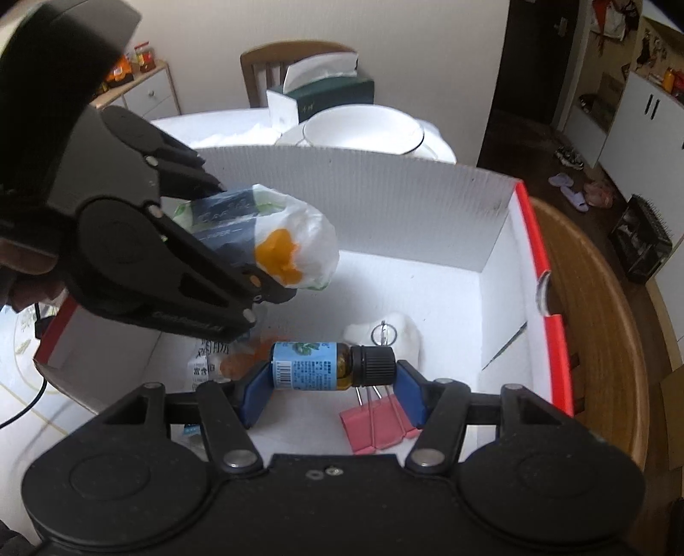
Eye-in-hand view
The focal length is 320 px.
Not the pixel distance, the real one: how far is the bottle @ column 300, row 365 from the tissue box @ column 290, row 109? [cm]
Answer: The distance is about 37.8 cm.
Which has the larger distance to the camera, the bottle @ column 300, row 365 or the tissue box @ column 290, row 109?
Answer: The tissue box.
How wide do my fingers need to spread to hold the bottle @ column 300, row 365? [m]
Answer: That'd be about 0.021 m.
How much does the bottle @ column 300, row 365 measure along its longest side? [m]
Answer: around 0.054 m
